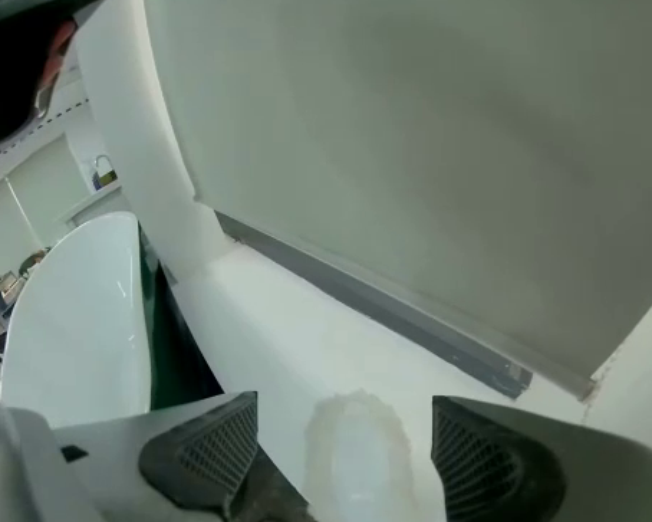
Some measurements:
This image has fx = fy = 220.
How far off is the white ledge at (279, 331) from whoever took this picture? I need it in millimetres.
Around 366 mm.

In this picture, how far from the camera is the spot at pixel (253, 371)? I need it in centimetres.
31.1 cm or so.

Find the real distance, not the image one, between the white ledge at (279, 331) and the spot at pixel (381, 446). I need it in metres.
My estimate is 0.242 m.

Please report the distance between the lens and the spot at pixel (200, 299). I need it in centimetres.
The spot at pixel (200, 299) sits about 47.6 cm away.

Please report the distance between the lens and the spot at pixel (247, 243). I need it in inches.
About 24.5 in.

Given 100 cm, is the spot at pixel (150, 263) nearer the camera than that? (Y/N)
Y

